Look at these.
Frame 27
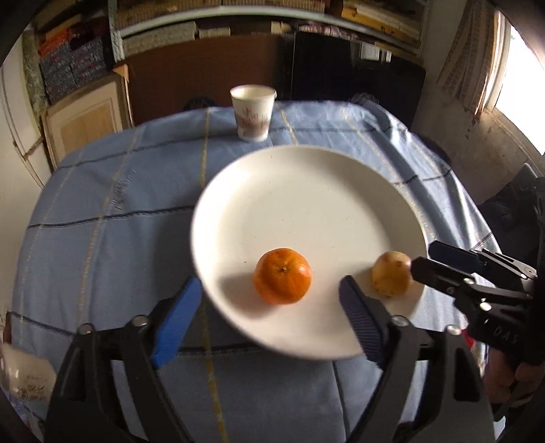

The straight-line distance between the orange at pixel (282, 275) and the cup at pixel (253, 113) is 9.9 in.
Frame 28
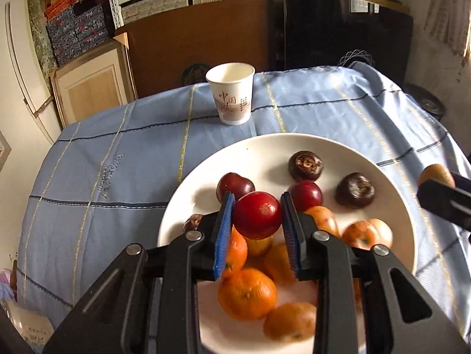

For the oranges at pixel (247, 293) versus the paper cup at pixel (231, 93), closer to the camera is the oranges.
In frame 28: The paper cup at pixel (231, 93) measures 2.4 in across.
